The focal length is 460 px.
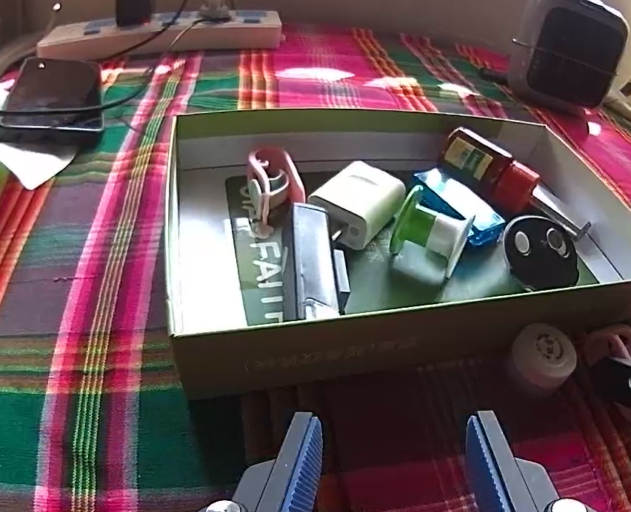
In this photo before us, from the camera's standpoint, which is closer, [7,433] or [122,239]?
[7,433]

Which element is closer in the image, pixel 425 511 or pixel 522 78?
pixel 425 511

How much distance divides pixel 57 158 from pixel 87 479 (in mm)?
194

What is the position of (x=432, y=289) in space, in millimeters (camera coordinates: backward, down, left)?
(-198, 15, -52)

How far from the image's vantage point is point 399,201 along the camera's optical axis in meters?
0.221

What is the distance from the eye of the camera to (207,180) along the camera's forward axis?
0.242 meters

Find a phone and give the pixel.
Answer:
(58, 98)

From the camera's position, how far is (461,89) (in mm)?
405

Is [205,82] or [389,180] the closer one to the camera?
[389,180]

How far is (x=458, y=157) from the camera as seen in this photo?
24.8 cm

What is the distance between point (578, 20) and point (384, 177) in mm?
326

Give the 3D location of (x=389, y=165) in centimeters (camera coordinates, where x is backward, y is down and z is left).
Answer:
(-26.9, -5.5, -4.3)

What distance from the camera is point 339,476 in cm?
13.4

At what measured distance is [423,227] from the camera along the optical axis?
195 millimetres

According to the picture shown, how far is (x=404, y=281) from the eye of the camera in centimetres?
20.0

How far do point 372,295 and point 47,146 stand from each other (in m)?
0.219

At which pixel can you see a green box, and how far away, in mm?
(318,348), 144 mm

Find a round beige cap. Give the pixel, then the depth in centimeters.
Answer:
(544, 356), 15.5 centimeters

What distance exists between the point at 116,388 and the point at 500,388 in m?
0.147

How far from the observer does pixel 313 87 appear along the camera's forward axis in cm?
34.9
